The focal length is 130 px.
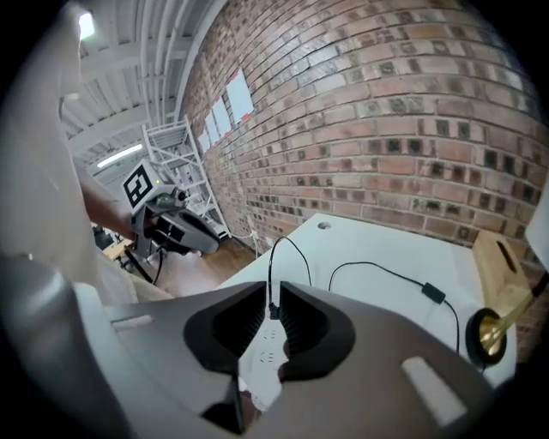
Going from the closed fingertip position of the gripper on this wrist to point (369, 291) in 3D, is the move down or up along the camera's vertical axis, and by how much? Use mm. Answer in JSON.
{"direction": "down", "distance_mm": 117}

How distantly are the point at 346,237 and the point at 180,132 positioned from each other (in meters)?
2.411

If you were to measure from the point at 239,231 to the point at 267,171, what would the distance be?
1.147 metres

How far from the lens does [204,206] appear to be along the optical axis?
193.0cm

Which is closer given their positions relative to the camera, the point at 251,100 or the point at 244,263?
the point at 251,100

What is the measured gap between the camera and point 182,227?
17.2 centimetres

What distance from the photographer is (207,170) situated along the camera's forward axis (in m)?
1.626

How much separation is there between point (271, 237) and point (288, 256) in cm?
71.0

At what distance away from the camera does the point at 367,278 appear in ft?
0.871

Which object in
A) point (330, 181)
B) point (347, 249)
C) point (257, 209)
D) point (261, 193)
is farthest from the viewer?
point (257, 209)

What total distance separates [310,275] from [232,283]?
0.231 m

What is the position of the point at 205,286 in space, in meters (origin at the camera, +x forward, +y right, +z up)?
(1.315, -0.788, -0.809)

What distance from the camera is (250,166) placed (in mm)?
868

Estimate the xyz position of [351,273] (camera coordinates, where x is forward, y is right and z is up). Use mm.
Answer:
(293, 206, -147)

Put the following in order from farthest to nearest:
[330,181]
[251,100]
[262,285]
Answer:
[251,100], [330,181], [262,285]

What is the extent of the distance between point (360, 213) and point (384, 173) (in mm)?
182

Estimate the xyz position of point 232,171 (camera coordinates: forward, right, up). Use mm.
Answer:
(1100, -366, 423)

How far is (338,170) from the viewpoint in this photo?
0.461 m

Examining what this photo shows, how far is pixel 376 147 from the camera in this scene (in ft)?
1.057

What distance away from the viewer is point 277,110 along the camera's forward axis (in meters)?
0.508

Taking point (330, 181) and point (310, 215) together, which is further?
point (310, 215)

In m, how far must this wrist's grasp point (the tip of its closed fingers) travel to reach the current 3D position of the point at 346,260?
0.328

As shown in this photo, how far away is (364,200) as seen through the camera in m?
0.433

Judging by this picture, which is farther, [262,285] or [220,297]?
[262,285]

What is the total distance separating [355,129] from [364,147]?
68 mm

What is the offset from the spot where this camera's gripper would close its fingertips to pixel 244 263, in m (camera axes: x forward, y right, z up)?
(1.433, -0.349, -0.517)

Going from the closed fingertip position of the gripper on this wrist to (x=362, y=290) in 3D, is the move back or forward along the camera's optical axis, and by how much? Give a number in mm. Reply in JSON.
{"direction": "forward", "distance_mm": 137}
